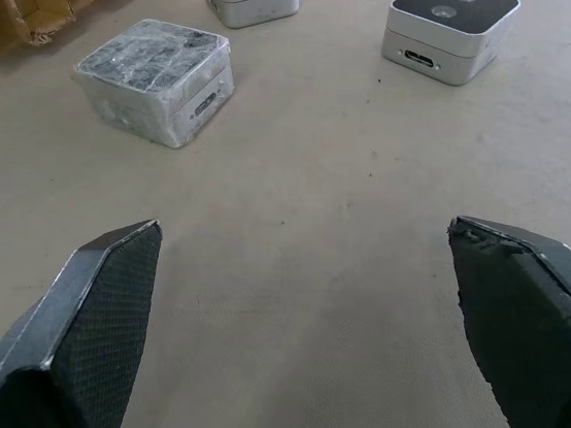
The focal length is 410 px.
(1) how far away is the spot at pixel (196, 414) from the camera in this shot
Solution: roughly 8.9 cm
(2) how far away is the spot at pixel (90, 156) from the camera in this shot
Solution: roughly 14.2 cm
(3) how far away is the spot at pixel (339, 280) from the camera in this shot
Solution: roughly 11.0 cm
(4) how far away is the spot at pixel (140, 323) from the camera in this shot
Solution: roughly 8.7 cm
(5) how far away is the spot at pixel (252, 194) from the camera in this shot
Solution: roughly 13.0 cm
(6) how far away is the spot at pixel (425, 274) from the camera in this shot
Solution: roughly 10.9 cm
